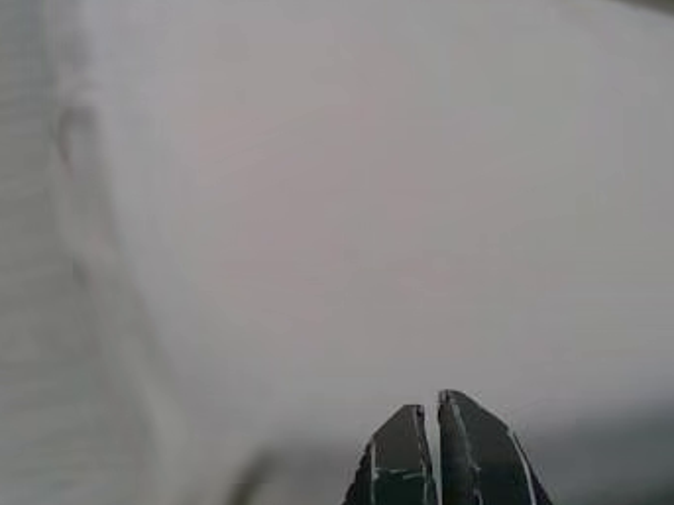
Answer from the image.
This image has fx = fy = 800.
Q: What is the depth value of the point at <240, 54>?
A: 26.1cm.
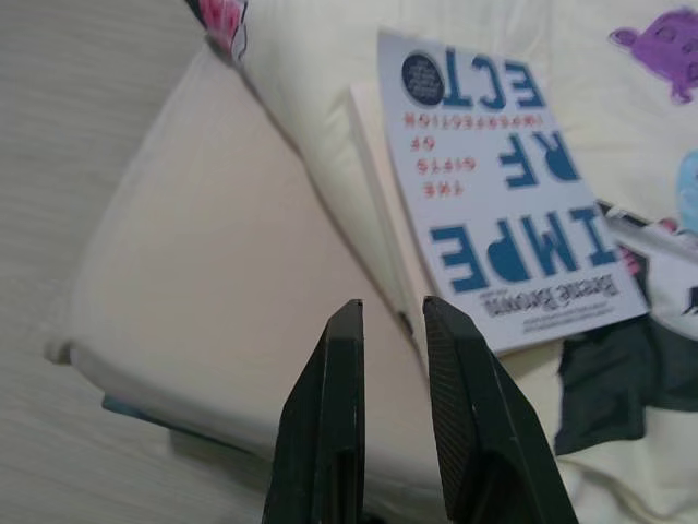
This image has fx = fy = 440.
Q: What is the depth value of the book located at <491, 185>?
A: 27.1cm.
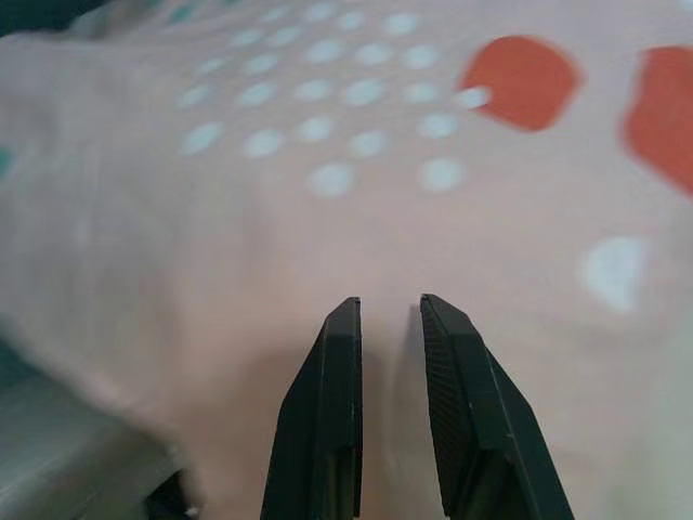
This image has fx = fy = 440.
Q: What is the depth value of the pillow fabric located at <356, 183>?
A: 14.4cm.
